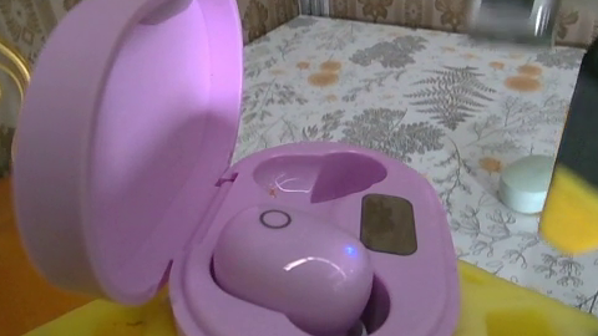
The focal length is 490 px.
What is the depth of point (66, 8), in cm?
51.1
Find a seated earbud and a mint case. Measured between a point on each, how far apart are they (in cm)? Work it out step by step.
Seated earbud: pixel (289, 276), depth: about 5.8 cm
Mint case: pixel (526, 183), depth: about 37.1 cm
Offset across the image: about 17.1 cm
Depth offset = 37.1 - 5.8 = 31.3 cm
Total distance = sqrt(offset across the image^2 + depth offset^2) = sqrt(17.1^2 + 31.3^2) = 35.7 cm
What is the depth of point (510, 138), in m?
0.47
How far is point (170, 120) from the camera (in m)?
0.08
